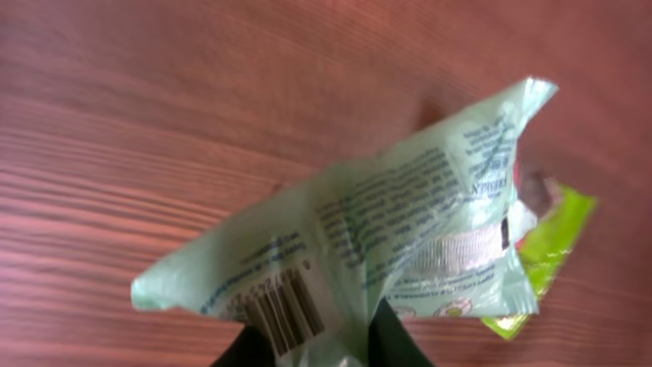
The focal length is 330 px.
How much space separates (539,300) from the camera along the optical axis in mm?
343

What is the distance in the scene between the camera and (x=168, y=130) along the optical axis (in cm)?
16.8

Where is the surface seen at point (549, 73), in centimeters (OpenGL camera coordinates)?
(17.9, 8.9, -26.3)

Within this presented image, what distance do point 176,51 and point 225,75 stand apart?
0.03 meters

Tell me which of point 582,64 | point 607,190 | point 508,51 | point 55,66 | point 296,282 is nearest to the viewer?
point 296,282

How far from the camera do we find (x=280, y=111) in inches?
7.39

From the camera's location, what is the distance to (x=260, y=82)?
0.589 ft

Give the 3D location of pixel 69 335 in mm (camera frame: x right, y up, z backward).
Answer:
(-137, -81, -175)

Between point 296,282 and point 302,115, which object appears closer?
point 296,282

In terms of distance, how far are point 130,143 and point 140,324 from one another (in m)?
0.10

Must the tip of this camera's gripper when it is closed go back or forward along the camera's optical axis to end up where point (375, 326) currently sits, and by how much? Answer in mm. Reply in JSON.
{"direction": "back", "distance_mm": 27}

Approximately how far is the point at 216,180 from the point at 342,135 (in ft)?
0.26

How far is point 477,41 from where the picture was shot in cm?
22.8

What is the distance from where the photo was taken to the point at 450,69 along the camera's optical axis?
8.89 inches

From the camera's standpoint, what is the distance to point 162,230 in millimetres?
179

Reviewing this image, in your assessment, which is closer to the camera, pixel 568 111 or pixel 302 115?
pixel 302 115

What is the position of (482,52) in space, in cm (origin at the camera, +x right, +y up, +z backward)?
(11.0, 9.3, -23.2)

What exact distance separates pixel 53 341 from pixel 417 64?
26.2 centimetres

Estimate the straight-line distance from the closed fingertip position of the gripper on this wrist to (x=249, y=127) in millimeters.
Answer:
117

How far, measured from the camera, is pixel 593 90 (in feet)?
0.95

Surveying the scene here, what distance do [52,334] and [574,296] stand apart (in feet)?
1.54

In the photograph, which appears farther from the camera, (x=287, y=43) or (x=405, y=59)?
(x=405, y=59)

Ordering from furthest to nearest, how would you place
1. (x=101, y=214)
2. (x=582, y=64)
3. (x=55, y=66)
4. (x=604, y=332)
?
(x=604, y=332) → (x=582, y=64) → (x=101, y=214) → (x=55, y=66)

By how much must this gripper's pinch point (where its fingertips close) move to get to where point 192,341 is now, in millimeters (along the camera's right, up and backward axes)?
(-82, -63, -107)

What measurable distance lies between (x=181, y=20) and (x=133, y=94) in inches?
1.66

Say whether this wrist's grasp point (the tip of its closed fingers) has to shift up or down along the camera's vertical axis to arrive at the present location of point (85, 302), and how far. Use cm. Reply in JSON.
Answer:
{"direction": "down", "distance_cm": 2.9}

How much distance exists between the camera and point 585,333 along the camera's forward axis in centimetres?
40.2
